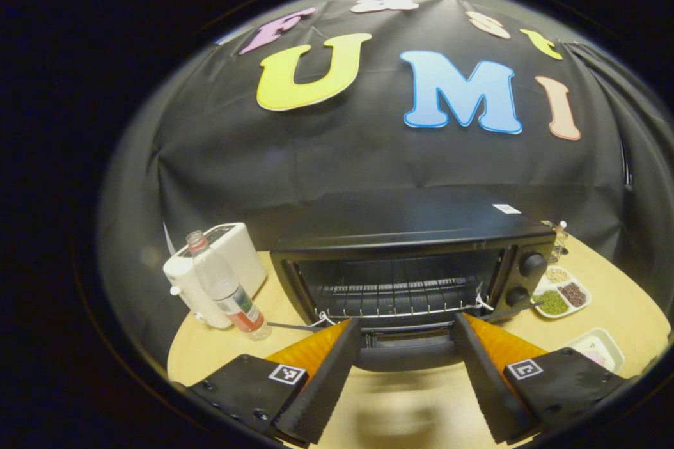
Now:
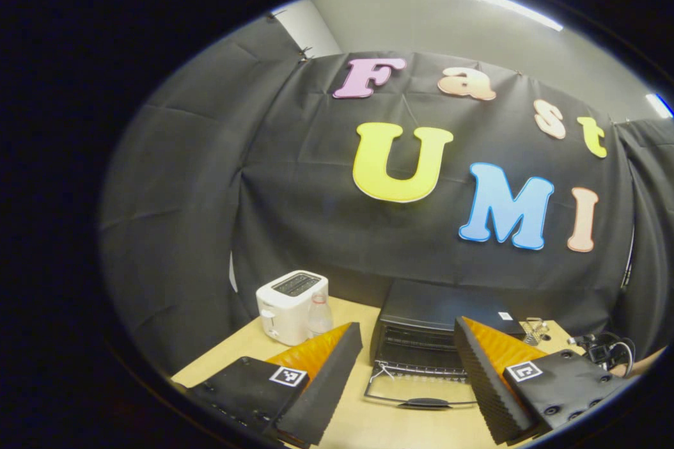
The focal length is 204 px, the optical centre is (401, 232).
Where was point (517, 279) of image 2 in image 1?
[502, 176]
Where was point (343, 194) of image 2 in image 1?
[249, 123]
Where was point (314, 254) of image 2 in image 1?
[233, 201]
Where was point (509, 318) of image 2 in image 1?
[514, 211]
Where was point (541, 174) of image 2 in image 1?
[493, 60]
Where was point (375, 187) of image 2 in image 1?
[282, 98]
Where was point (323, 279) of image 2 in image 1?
[238, 225]
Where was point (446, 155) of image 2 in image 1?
[365, 52]
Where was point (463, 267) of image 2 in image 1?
[423, 168]
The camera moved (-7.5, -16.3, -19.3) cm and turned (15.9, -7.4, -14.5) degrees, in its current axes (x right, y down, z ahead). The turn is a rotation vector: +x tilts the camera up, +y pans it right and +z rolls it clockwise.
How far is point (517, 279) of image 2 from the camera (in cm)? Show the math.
In image 1: (502, 176)
Lens distortion: too large to triangulate
Depth by eye ≈ 69.5 cm
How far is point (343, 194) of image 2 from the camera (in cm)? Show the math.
In image 1: (249, 123)
Lens distortion: too large to triangulate
Depth by eye ≈ 70.7 cm
